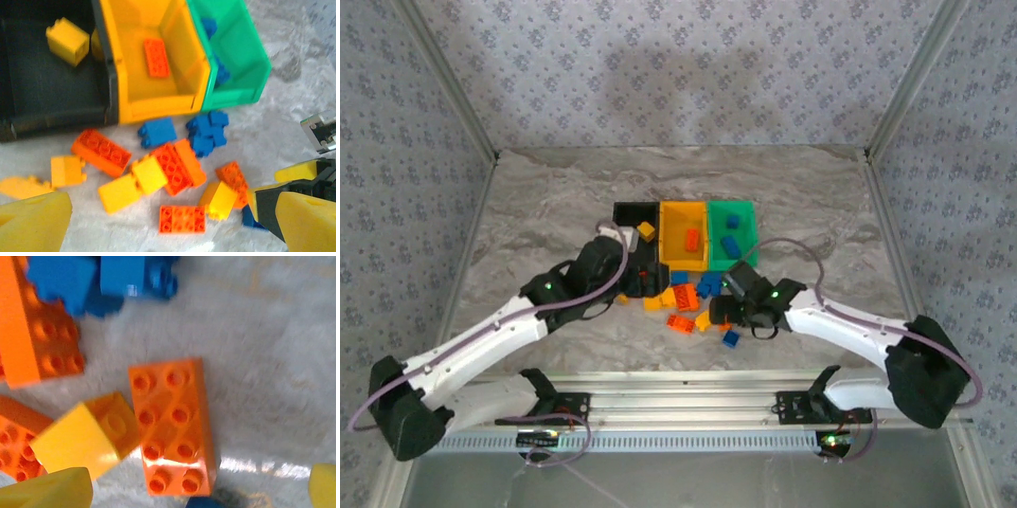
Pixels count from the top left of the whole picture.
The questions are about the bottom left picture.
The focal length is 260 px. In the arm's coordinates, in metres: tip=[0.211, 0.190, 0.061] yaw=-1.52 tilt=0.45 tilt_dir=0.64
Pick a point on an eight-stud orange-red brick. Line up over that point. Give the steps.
Eight-stud orange-red brick: pixel (174, 425)
Spot straight below the gripper: (222, 441)
Gap right in the image ≈ -0.017 m
Gap up in the image ≈ 0.013 m
Image right, in the arm's axes = (cos(yaw), sin(yaw)) = (cos(-1.52), sin(-1.52)) = (0.051, -0.999)
Image up, in the arm's axes = (-sin(yaw), cos(yaw)) = (0.999, 0.051)
Move = gap right · image right + gap up · image up = -0.017 · (0.051, -0.999) + 0.013 · (0.999, 0.051) = (0.012, 0.018) m
New position = tip + move = (0.211, 0.190) + (0.012, 0.018) = (0.223, 0.208) m
Distance to move = √(0.012² + 0.018²) = 0.022 m
Lined up to begin with (within 0.02 m)? 0.022 ≥ 0.02, so no
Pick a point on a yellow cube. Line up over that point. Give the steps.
Yellow cube: pixel (85, 435)
Spot straight below the gripper: (222, 441)
Gap right in the image ≈ -0.056 m
Gap up in the image ≈ 0.010 m
Image right, in the arm's axes = (cos(yaw), sin(yaw)) = (cos(-1.52), sin(-1.52)) = (0.051, -0.999)
Image up, in the arm's axes = (-sin(yaw), cos(yaw)) = (0.999, 0.051)
Move = gap right · image right + gap up · image up = -0.056 · (0.051, -0.999) + 0.010 · (0.999, 0.051) = (0.007, 0.056) m
New position = tip + move = (0.211, 0.190) + (0.007, 0.056) = (0.218, 0.246) m
Distance to move = √(0.007² + 0.056²) = 0.056 m
Lined up to begin with (within 0.02 m)? 0.056 ≥ 0.02, so no
